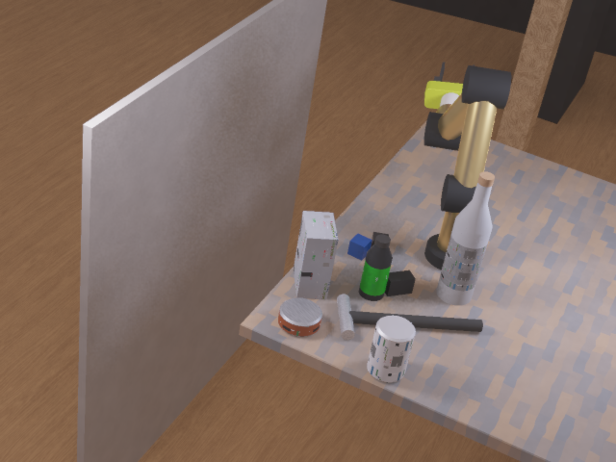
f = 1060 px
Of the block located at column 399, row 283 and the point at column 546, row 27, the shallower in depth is the block located at column 399, row 283.
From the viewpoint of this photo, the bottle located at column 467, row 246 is 2.14 meters away.
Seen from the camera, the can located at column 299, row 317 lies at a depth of 2.07 meters.
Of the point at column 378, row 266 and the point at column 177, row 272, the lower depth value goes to the point at column 378, row 266.
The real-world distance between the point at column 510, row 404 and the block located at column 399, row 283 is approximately 0.35 meters.
